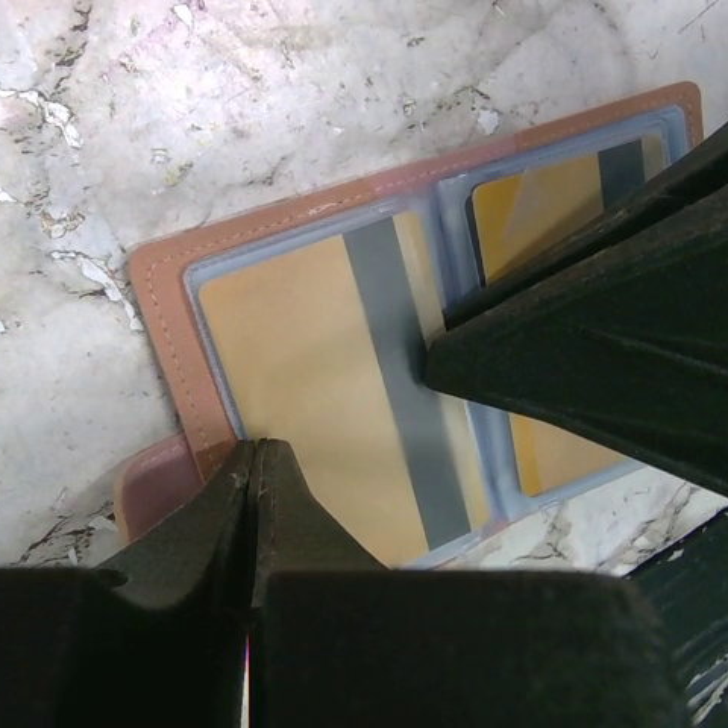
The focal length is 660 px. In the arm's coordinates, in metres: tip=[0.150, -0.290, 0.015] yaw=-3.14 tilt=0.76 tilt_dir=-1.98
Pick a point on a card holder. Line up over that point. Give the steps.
Card holder: at (294, 296)
Going straight down, the gripper lands at: (247, 444)
Offset right in the image ≈ 0.010 m
Offset up in the image ≈ 0.035 m
Image right, in the arm's axes = (cos(yaw), sin(yaw)) = (cos(-3.14), sin(-3.14)) = (-1.000, -0.002)
Image up, in the arm's axes = (-sin(yaw), cos(yaw)) = (0.002, -1.000)
Move = offset right · image right + offset up · image up = 0.010 · (-1.000, -0.002) + 0.035 · (0.002, -1.000) = (-0.010, -0.035) m
Target = tip + move = (0.150, -0.290) + (-0.010, -0.035) = (0.140, -0.325) m
Length of the move = √((-0.010)² + (-0.035)²) = 0.036 m
Lined up before the move (within 0.02 m)? 0.036 ≥ 0.02, so no
